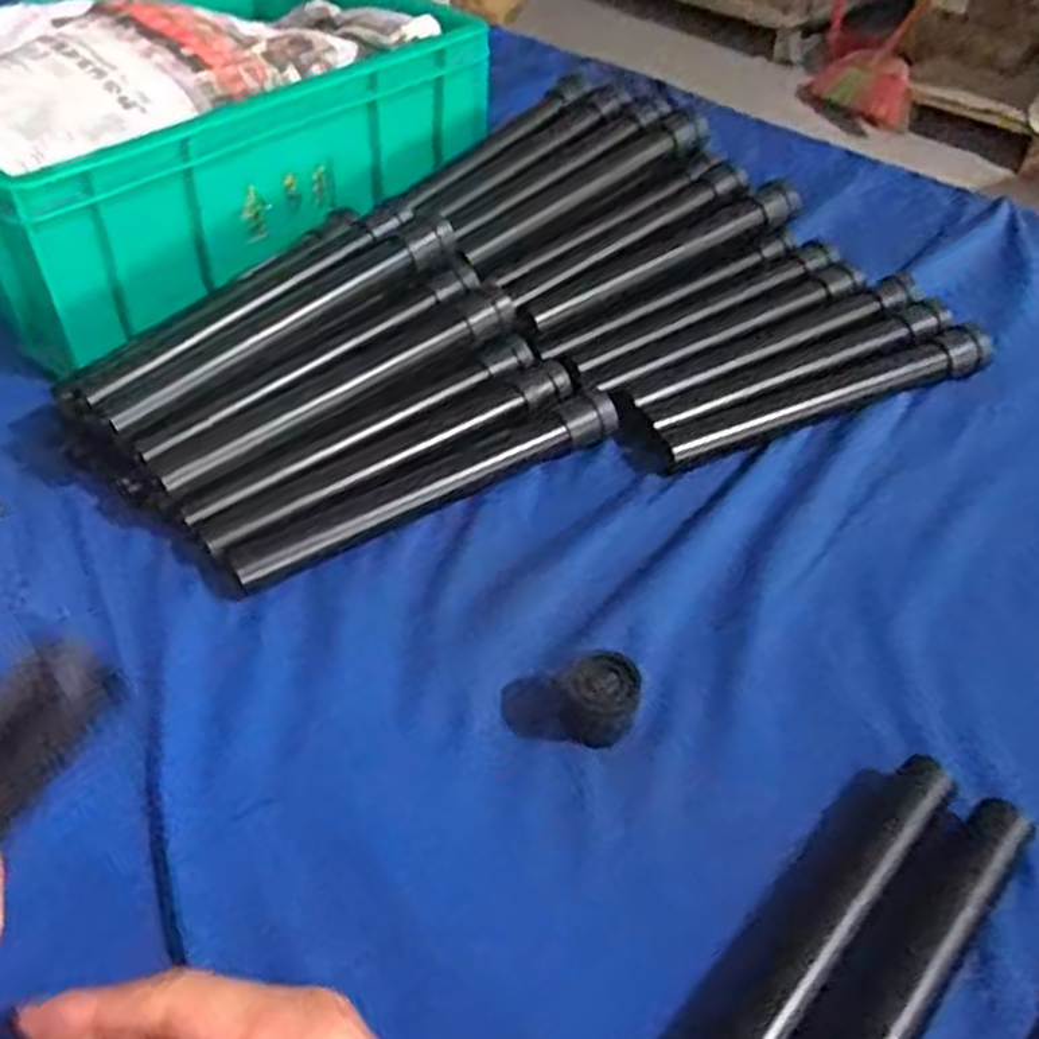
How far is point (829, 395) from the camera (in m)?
0.624
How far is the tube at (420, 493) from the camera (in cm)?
57.6
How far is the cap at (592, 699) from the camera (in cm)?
46.5
